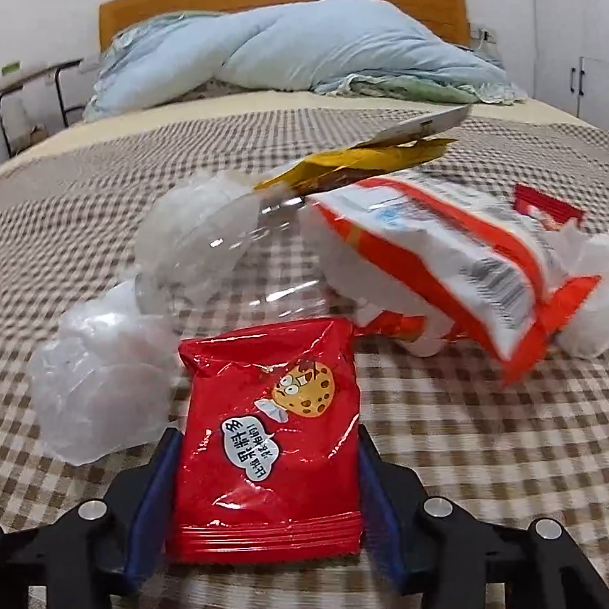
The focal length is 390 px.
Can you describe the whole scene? A gripper reaches over a bed covered with a brown and white checked cloth, with a red snack packet between its jaws. Crumpled clear plastic, a clear bottle-like item and other wrappers lie beyond it. Pale blue bedding is piled against a wooden headboard at the back.
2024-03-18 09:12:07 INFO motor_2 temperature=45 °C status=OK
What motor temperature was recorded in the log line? 45 °C
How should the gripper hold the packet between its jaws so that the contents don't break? Squeeze it lightly and evenly from the sides, and lift it slowly.
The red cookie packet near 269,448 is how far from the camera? Approx. 11 centimeters.
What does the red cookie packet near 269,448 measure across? Approx. 5 centimeters.
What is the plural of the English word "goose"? The plural of "goose" is "geese".
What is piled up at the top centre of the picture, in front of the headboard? Pale blue bedding
